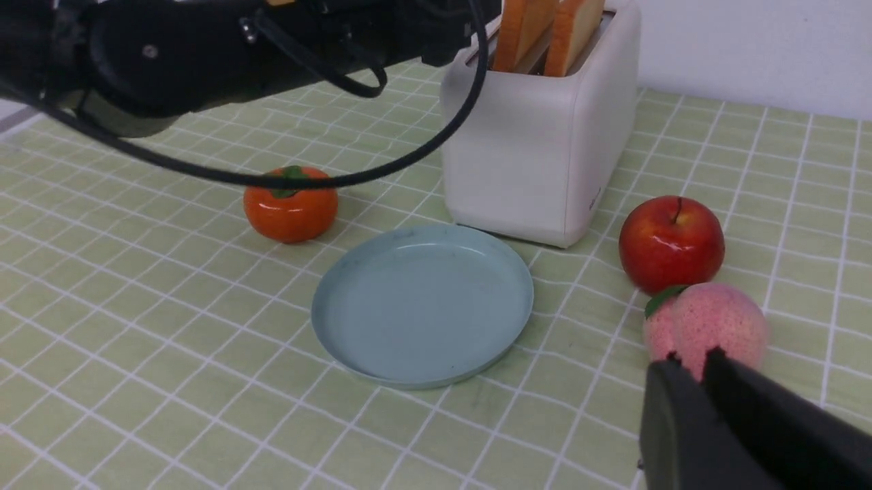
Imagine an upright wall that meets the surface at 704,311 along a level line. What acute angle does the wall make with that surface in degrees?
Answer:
65 degrees.
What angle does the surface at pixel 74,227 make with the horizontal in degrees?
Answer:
0 degrees.
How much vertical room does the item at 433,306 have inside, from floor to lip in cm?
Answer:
1.3 cm.
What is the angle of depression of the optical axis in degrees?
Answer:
39 degrees.
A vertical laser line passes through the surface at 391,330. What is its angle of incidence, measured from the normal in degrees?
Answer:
1 degree.
